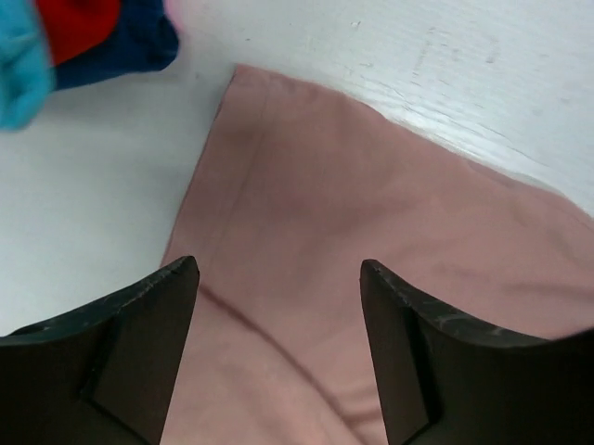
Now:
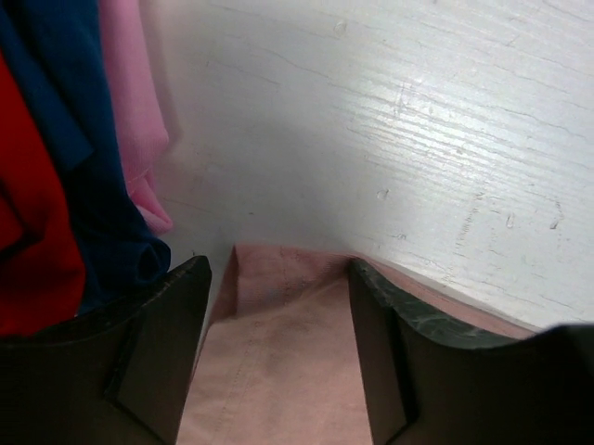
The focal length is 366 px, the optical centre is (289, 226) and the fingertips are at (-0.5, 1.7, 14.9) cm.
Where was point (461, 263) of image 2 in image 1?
[417, 92]
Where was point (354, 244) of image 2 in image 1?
[330, 69]
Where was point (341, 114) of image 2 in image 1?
out of view
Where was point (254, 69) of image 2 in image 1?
out of view
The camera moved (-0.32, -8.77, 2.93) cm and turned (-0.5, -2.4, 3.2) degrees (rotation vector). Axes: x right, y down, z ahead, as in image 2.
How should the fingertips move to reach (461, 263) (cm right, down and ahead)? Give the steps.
Same point in image 1: (417, 92)
Lens distortion: small
Corrected for the turn = (417, 92) rotated by (0.5, 2.4, -3.2) degrees = (427, 79)
Disparity in y = 79 − 263 = -184 px
Pixels from centre = 79 − 226 = -147 px
Depth = (focal length × move down − pixels from centre × move ahead) ÷ disparity = (366 × (-8.77) − (-147) × 2.93) ÷ (-184) = (-3209.82 − (-430.71)) ÷ (-184) = -2779.11 ÷ (-184) = 15.1 cm
Right of the camera = (x − centre x) × depth ÷ focal length = (461 − 289) × 15.1 ÷ 366 = 7.1 cm
Down from the camera = (y − centre y) × depth ÷ focal length = (263 − 226) × 15.1 ÷ 366 = 1.5 cm
Offset = (right, down, depth) − fingertips = (7.1, 1.5, 15.1) − (-0.5, 1.7, 14.9) = (7.6, -0.2, 0.2) cm
If I closed now, would that point be between the fingertips? no
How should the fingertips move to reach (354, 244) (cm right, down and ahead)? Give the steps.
Same point in image 1: (330, 69)
Lens distortion: small
Corrected for the turn = (330, 69) rotated by (0.5, 2.4, -3.2) degrees = (337, 62)
Disparity in y = 62 − 244 = -182 px
Pixels from centre = 62 − 226 = -164 px
Depth = (focal length × move down − pixels from centre × move ahead) ÷ disparity = (366 × (-8.77) − (-164) × 2.93) ÷ (-182) = (-3209.82 − (-480.52)) ÷ (-182) = -2729.3 ÷ (-182) = 15.0 cm
Right of the camera = (x − centre x) × depth ÷ focal length = (354 − 289) × 15.0 ÷ 366 = 2.7 cm
Down from the camera = (y − centre y) × depth ÷ focal length = (244 − 226) × 15.0 ÷ 366 = 0.7 cm
Offset = (right, down, depth) − fingertips = (2.7, 0.7, 15.0) − (-0.5, 1.7, 14.9) = (3.2, -1.0, 0.1) cm
If I closed now, would that point be between the fingertips? maybe
